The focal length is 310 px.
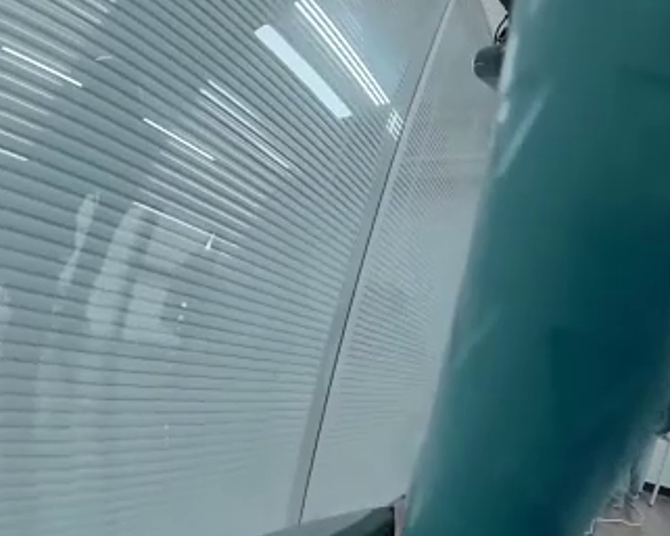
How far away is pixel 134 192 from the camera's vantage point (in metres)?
0.44

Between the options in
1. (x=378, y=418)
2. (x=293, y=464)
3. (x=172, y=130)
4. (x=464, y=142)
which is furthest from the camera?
(x=464, y=142)

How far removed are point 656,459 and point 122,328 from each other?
3.24 m

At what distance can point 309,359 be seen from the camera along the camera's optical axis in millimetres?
733

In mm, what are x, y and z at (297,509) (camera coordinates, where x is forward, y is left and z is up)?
(697, 131, -638)

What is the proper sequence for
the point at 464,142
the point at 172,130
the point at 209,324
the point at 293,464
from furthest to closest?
the point at 464,142 > the point at 293,464 > the point at 209,324 > the point at 172,130

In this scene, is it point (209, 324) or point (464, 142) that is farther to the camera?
point (464, 142)

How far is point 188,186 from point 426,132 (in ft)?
2.58

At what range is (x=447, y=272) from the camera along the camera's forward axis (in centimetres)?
125.7

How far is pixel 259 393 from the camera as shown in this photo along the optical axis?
2.059 feet

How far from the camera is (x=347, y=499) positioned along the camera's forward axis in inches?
33.28

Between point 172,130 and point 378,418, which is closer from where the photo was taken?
point 172,130

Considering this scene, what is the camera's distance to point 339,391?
79.2cm

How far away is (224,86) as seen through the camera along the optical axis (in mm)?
524

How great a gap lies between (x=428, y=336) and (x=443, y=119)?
816 millimetres

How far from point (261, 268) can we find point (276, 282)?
0.05 metres

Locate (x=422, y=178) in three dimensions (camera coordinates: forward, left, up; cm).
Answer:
(102.5, -27.4, 30.1)

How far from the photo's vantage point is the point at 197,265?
525mm

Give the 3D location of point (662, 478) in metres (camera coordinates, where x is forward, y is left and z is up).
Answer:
(1.275, -2.593, -1.525)

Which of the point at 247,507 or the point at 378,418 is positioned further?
the point at 378,418

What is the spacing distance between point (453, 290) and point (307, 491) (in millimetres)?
1001

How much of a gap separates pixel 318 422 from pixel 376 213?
0.57 meters

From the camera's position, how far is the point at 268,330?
642 mm
